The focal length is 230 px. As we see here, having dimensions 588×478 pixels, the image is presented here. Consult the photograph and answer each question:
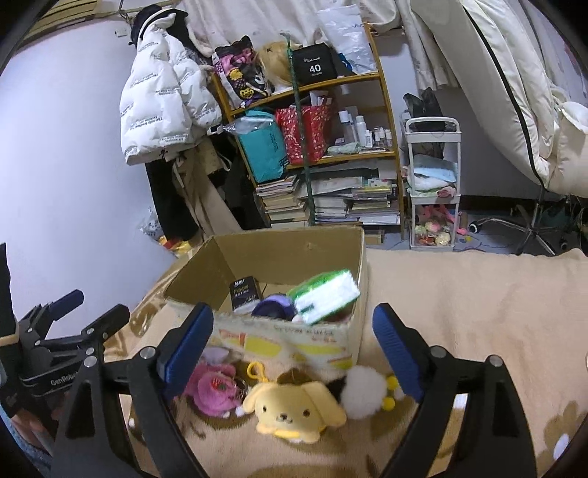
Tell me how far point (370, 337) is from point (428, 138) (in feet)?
2.100

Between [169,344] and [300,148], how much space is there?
37.32 inches

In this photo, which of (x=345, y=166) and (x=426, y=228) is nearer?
(x=426, y=228)

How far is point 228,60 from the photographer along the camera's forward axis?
0.683 m

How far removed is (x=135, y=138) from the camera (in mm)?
613

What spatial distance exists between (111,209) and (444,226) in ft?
5.412

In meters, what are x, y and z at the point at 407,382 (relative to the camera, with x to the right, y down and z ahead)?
(0.042, 0.051, 0.064)

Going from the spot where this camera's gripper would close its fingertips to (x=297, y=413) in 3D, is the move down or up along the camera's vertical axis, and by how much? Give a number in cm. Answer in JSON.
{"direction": "down", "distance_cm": 12.7}

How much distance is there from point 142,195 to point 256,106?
80.7cm

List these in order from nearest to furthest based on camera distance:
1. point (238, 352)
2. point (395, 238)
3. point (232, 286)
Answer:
1. point (238, 352)
2. point (232, 286)
3. point (395, 238)

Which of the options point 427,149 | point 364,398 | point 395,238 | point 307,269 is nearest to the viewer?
point 364,398

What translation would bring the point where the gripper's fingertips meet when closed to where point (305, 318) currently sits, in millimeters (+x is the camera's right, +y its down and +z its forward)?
(8, 23, 47)

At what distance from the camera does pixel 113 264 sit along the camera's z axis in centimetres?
95.0

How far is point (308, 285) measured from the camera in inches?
7.72

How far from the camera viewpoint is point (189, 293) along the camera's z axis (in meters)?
0.312

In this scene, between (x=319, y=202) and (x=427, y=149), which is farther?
(x=319, y=202)

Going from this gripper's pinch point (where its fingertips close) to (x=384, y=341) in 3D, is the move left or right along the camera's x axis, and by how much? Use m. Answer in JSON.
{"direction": "right", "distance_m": 0.040}

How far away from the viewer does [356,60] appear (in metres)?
0.616

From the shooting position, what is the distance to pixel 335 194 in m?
1.020

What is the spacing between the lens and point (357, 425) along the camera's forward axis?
0.179m

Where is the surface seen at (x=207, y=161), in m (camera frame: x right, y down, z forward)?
(-0.427, -0.409, 1.021)

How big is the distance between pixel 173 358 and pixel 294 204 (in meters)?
1.037

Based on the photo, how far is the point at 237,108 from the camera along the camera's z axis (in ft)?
2.860

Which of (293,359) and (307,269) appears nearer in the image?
(293,359)

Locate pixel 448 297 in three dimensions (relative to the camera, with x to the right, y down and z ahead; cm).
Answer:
(22.5, 7.7, 26.7)

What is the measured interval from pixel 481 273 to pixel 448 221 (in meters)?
0.734

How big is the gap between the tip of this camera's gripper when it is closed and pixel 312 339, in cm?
8.8
